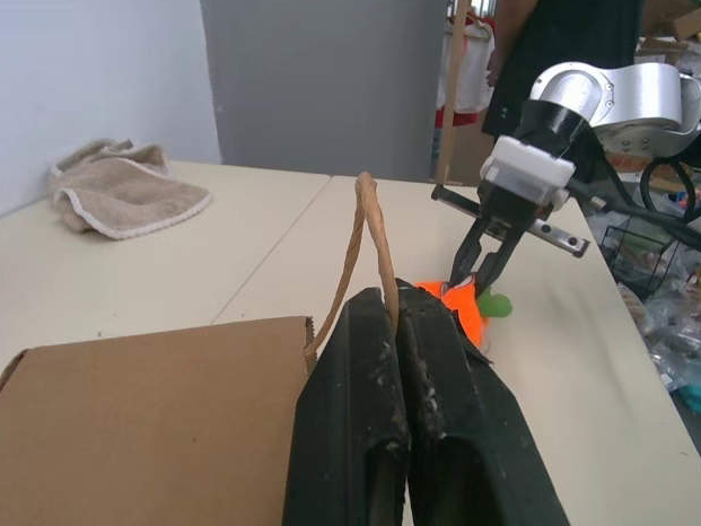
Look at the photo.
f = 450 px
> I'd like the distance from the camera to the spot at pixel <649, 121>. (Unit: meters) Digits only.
0.309
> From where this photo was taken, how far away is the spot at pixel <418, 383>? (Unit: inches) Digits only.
2.4
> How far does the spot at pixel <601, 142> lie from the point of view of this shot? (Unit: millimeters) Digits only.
333
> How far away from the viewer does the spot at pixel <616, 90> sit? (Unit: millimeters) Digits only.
317
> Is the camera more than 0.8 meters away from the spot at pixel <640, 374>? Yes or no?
no
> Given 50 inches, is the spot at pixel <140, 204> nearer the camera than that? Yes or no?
yes
